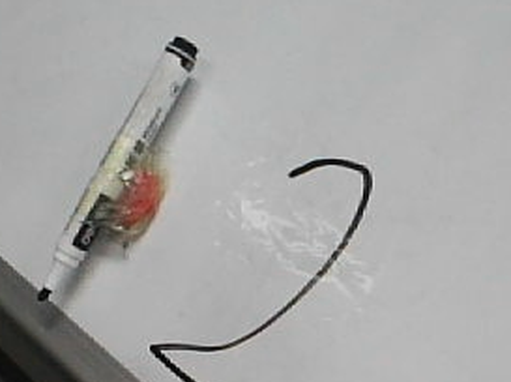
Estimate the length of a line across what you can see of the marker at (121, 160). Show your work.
Physical size ≈ 13.9 cm
Opposite edges: (41, 301), (190, 41)
Size in pixels = √((190 - 41)² + (301 - 41)²) = 300 px
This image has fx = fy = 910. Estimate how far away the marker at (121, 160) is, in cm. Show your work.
Depth = focal length · physical size / size in pixels = 910 · 13.9 / 300 = 42.2 cm
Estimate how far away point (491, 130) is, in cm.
35.5
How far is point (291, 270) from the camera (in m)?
0.388
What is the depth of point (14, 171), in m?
0.492
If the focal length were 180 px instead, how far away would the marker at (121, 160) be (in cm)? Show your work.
Depth = focal length · physical size / size in pixels = 180 · 13.9 / 300 = 8.3 cm
